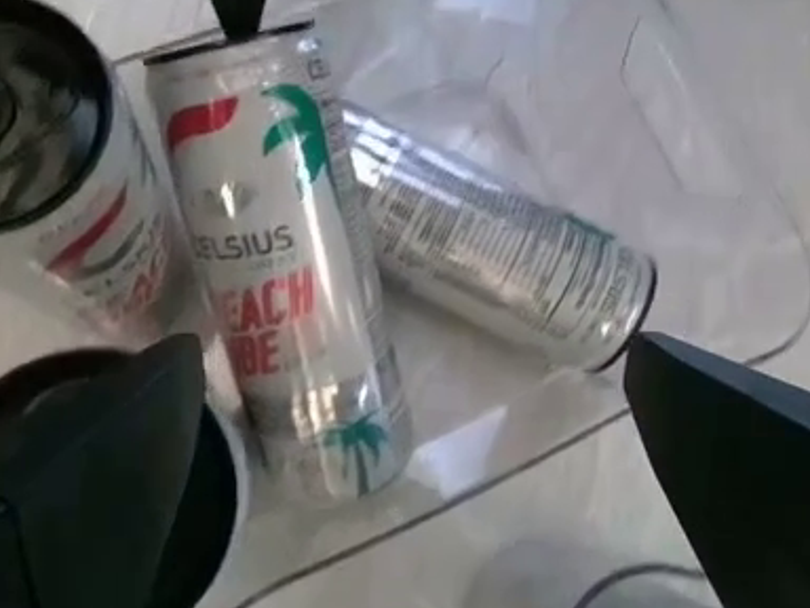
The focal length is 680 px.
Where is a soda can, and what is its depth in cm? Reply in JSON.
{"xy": [241, 93], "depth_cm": 19.5}
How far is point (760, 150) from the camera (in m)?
0.357
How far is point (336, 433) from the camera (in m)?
0.232
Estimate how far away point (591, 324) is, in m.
0.263
